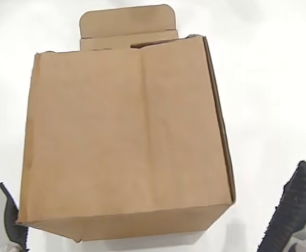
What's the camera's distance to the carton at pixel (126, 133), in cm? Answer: 10.1 cm
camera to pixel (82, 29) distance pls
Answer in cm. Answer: 23.2 cm
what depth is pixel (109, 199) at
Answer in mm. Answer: 96 mm
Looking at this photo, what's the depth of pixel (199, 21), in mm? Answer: 252 mm
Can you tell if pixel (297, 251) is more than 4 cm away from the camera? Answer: yes
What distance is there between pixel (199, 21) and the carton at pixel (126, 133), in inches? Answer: 7.3 in
